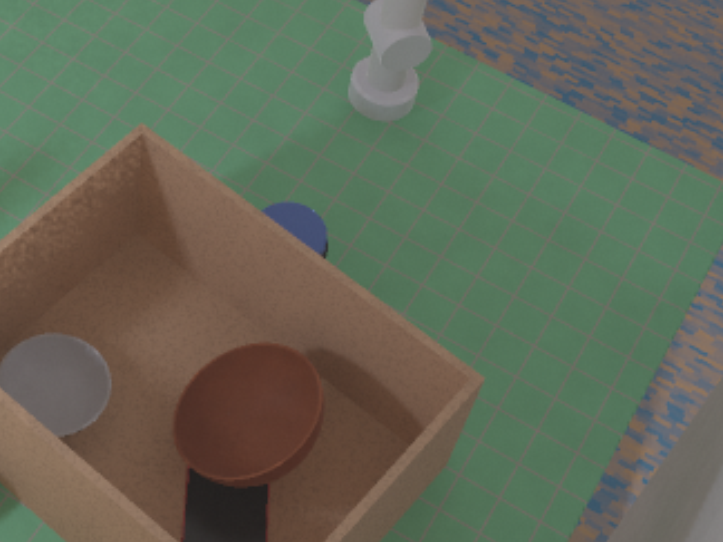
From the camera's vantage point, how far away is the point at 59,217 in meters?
1.390

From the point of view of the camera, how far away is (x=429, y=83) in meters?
1.740

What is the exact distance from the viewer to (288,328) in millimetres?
1489

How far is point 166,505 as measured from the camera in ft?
4.624

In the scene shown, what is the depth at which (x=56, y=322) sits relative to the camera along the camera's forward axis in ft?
4.903

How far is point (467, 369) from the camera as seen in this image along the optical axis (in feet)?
4.406

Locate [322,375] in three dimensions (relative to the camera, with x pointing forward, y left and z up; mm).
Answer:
(1506, 38, -102)

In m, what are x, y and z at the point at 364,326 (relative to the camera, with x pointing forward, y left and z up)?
(1.395, -0.003, -0.050)

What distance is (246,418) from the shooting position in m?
1.454

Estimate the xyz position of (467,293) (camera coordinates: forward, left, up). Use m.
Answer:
(1.592, -0.107, -0.022)

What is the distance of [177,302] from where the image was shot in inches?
60.19

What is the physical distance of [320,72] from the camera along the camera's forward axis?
172.6cm
